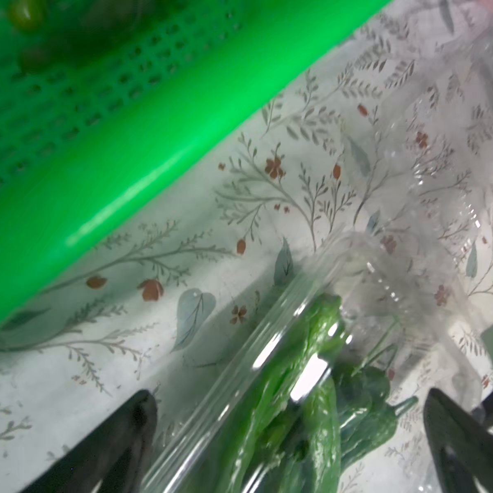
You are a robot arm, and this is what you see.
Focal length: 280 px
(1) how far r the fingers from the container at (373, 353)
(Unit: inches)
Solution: The container at (373, 353) lies roughly 5 inches from the fingertips.
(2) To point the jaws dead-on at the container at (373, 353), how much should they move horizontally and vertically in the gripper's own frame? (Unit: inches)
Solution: To line the gripper up with the container at (373, 353) in its own frame, it should move 3 inches to the right and 3 inches down.
